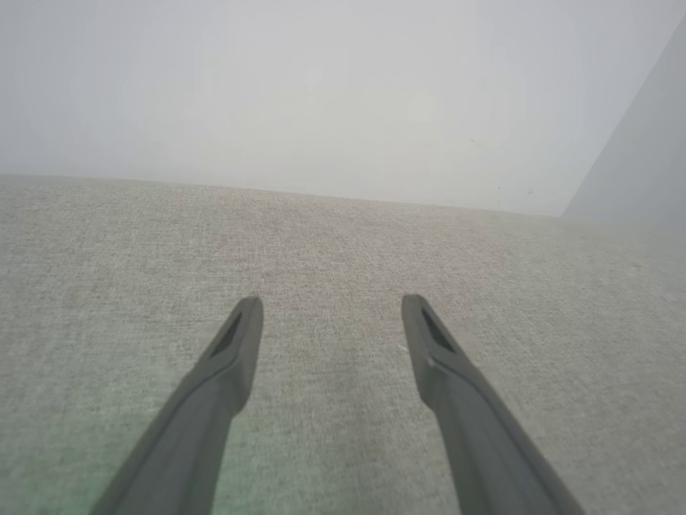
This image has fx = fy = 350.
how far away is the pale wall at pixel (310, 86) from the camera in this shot 41 centimeters
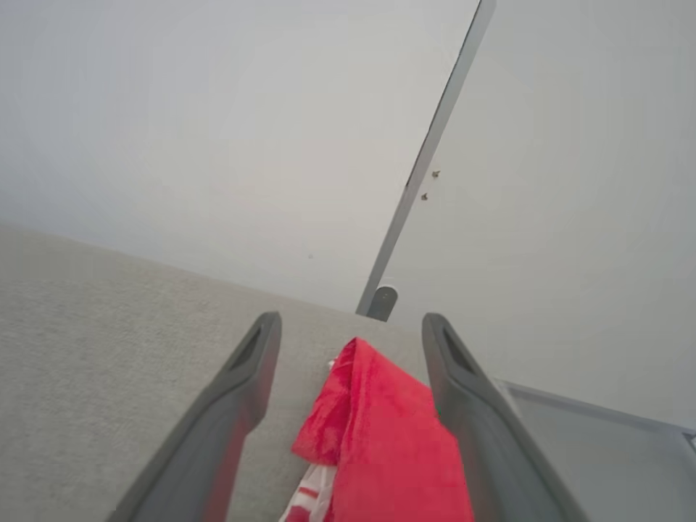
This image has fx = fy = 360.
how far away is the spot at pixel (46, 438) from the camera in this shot 21 centimeters
